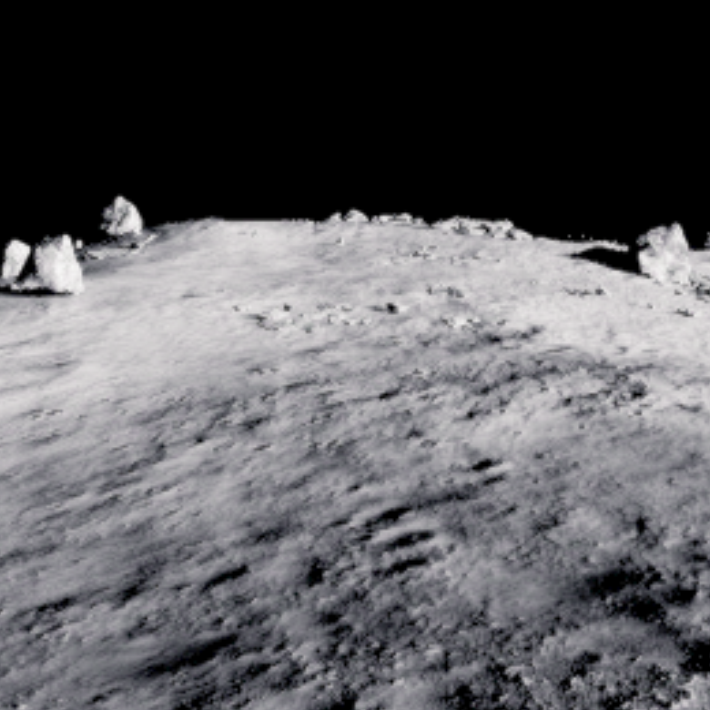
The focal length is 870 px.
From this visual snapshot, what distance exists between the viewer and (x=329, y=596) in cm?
906

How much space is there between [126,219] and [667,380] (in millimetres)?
51336

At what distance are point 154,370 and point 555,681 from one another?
20.6 m

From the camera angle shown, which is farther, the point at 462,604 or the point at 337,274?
the point at 337,274

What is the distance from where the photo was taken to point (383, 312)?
37.2m

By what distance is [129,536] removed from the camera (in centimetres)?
1215

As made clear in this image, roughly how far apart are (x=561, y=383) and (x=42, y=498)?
12.6 m

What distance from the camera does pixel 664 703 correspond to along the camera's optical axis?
603cm

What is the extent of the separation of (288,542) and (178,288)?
29.8 m

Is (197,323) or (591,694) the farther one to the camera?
(197,323)

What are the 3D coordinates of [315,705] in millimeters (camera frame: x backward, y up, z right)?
(-6290, -2626, -304)

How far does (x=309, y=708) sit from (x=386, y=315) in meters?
30.8

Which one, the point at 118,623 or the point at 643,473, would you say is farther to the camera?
the point at 643,473

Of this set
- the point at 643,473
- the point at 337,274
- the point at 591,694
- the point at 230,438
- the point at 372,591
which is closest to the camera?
the point at 591,694

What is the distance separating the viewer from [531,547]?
33.9 ft

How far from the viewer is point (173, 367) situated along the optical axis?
26046mm

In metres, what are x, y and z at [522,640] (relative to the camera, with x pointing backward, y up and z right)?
(-7.39, -2.45, 1.41)

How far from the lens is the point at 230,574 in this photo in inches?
392

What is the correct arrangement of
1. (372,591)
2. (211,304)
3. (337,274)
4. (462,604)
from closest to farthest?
(462,604), (372,591), (211,304), (337,274)

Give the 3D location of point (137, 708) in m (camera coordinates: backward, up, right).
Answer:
(-6.43, -2.75, -1.69)

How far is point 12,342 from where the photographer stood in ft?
94.9

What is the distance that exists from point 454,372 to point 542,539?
13.1 meters

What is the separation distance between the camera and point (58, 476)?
50.8ft
